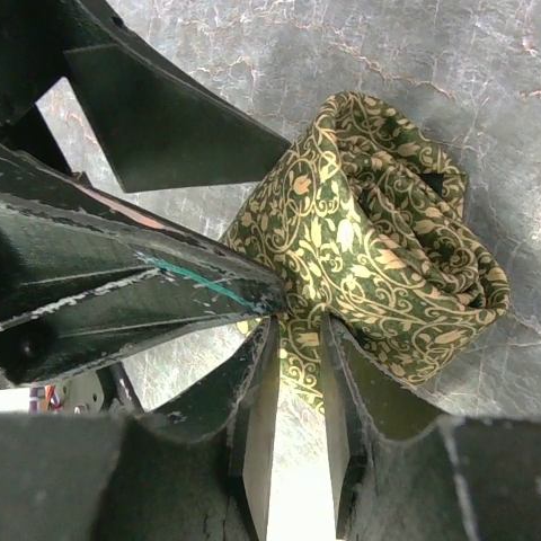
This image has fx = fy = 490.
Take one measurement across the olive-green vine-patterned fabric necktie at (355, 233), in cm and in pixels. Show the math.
True span ≈ 7.6 cm
Endpoints: (310, 128), (420, 382)
Apparent span = √((420 - 310)² + (382 - 128)²) = 277 px
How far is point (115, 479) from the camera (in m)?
0.033
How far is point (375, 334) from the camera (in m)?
0.130
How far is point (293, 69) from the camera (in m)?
0.218
